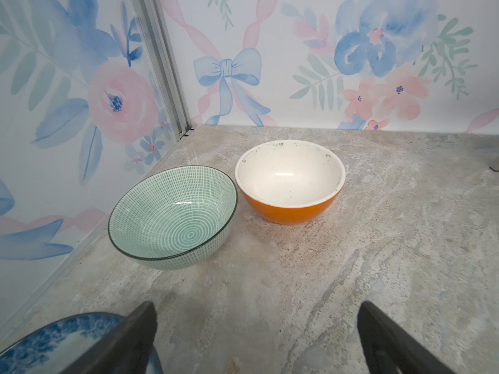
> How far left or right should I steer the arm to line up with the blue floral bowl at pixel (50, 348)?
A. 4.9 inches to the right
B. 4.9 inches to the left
B
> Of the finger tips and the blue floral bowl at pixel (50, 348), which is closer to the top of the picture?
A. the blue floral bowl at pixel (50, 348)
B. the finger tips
B
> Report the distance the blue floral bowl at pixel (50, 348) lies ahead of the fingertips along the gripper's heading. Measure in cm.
1.2 centimeters
